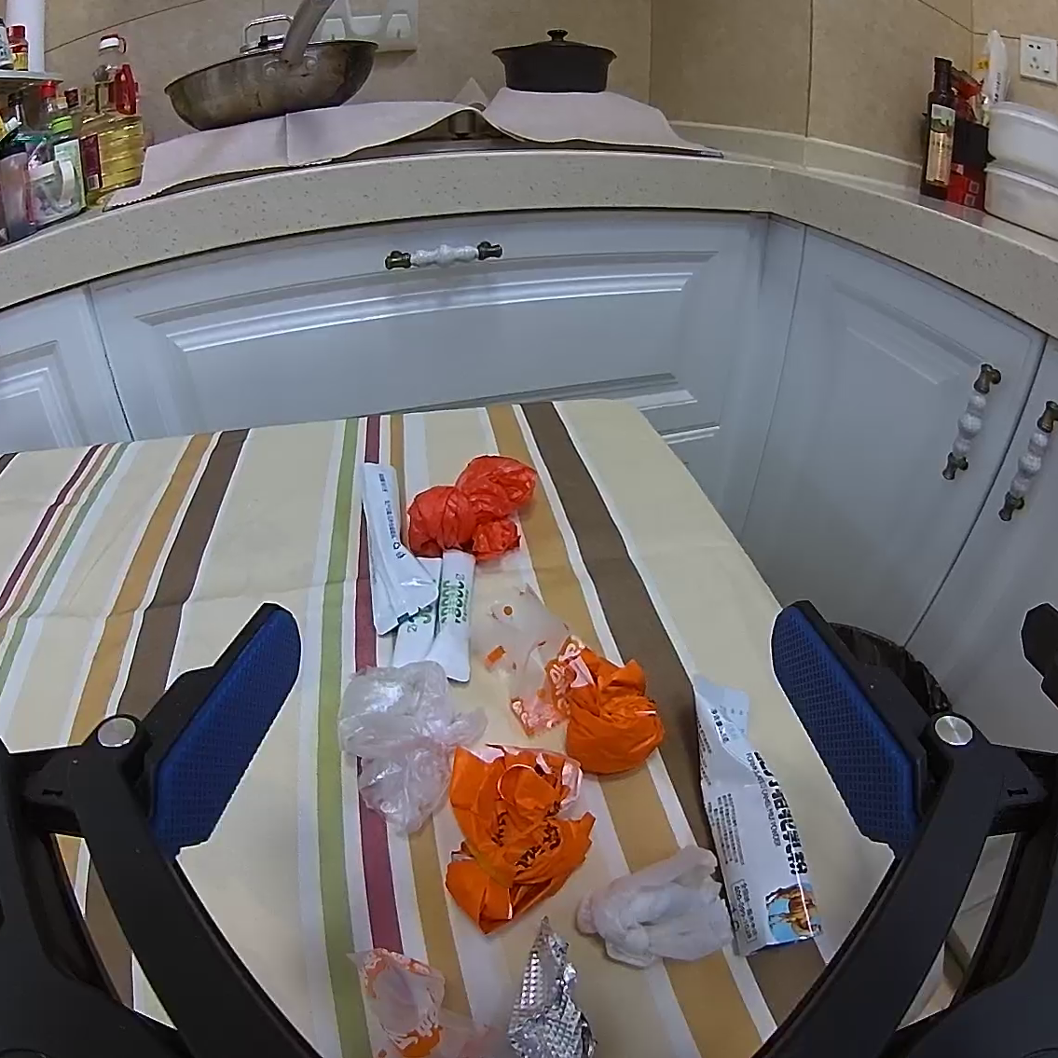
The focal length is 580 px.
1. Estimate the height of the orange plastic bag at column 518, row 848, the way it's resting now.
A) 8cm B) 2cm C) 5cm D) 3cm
C) 5cm
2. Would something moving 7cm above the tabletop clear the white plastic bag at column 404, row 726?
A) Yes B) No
A) Yes
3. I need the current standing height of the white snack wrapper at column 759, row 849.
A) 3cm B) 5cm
A) 3cm
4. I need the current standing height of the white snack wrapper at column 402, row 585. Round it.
3cm
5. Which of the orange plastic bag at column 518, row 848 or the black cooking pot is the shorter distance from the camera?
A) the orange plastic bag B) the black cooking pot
A) the orange plastic bag
